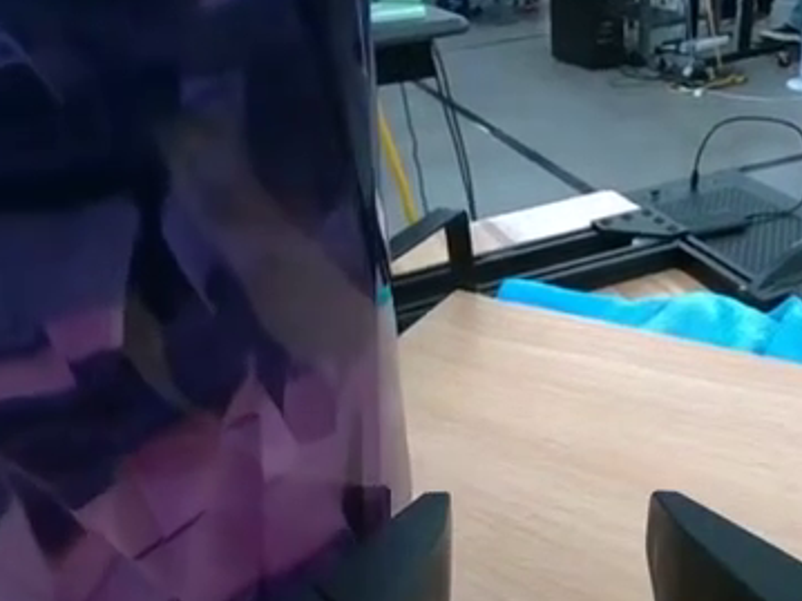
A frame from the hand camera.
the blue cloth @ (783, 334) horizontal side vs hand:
right
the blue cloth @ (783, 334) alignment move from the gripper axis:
6.1 in right, then 2.4 in down
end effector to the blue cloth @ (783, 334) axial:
12.4 in
